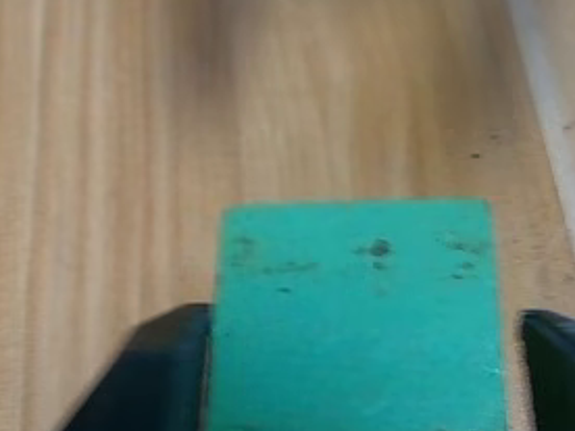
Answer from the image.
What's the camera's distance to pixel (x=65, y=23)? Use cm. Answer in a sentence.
In camera coordinates, pixel (x=65, y=23) has a depth of 26.3 cm.
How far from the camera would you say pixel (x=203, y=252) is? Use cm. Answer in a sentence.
The range from the camera to pixel (x=203, y=252) is 21.4 cm.
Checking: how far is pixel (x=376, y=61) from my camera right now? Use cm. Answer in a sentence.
Along the camera's viewing axis, pixel (x=376, y=61) is 24.0 cm out.
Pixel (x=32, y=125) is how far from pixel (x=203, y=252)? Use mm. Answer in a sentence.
Pixel (x=203, y=252) and pixel (x=32, y=125) sit about 70 mm from each other.
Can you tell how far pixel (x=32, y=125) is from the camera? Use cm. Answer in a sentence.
Along the camera's viewing axis, pixel (x=32, y=125) is 24.4 cm out.
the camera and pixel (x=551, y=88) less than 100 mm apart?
Nope.
